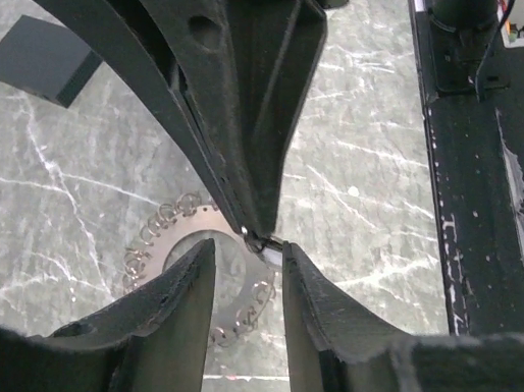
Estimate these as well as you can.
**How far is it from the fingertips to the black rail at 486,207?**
about 31.7 cm

